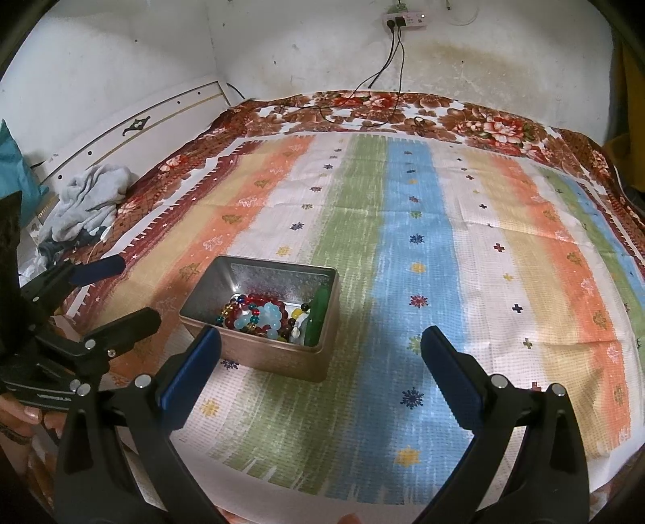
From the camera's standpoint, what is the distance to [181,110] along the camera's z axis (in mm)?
849

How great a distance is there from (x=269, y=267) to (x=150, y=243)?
1.071 feet

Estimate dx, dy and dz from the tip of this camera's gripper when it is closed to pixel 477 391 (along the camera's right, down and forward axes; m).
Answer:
(0.049, 0.006, -0.069)

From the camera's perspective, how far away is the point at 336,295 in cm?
23.4

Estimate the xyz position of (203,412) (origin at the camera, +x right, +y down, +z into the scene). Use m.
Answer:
(-0.121, 0.155, 0.196)

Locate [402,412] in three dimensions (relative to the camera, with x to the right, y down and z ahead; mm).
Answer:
(74, 139, 188)

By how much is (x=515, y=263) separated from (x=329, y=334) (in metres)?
0.310

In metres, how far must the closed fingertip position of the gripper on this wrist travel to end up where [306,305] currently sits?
0.159

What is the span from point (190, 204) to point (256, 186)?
165 mm

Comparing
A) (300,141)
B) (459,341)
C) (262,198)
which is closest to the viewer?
(459,341)

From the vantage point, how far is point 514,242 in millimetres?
327

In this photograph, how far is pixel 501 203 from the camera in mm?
405

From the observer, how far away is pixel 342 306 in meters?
0.289

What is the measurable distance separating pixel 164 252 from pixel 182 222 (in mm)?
95

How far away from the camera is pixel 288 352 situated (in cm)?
18.6

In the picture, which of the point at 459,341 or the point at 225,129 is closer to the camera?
the point at 459,341

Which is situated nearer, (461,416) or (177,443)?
(461,416)

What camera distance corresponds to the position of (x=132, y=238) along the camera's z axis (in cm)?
42.4

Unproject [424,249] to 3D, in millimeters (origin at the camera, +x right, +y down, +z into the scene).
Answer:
(149, -16, 341)

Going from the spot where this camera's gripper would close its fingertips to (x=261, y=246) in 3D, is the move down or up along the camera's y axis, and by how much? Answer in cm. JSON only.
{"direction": "up", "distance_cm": 6.0}

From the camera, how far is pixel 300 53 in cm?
87.3

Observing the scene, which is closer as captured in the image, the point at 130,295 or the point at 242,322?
the point at 242,322

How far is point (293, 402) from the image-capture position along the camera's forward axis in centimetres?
20.6

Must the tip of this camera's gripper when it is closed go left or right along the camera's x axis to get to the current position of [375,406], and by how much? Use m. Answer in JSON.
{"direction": "right", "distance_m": 0.048}

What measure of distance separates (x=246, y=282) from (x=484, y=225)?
0.392m

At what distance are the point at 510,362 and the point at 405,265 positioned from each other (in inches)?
7.49

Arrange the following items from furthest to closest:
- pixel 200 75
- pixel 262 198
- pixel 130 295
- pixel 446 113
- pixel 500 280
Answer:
pixel 200 75, pixel 446 113, pixel 262 198, pixel 130 295, pixel 500 280
